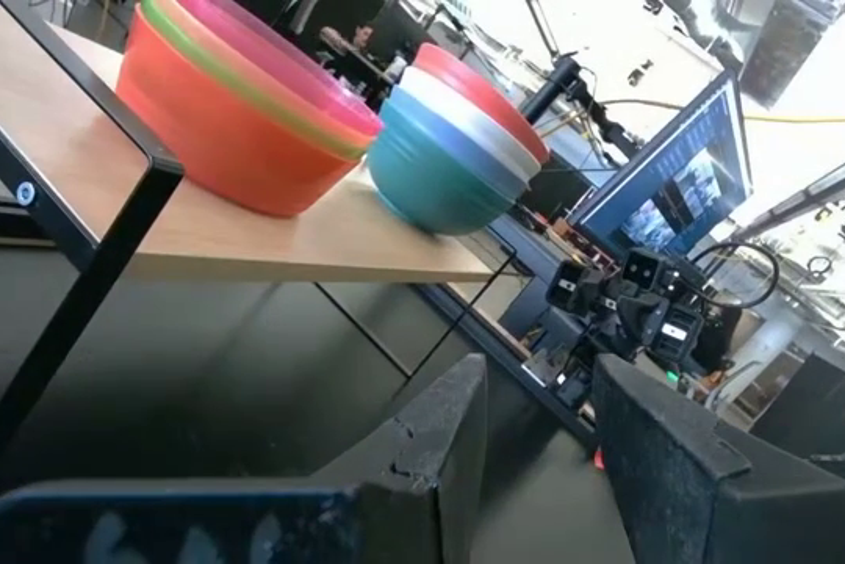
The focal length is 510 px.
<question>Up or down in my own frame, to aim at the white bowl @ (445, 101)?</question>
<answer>up</answer>
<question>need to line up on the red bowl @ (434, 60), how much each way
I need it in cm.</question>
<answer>6 left / 9 up</answer>
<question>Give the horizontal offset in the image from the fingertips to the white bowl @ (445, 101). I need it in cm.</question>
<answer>5 left</answer>
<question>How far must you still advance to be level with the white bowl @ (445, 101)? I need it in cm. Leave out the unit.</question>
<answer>32</answer>
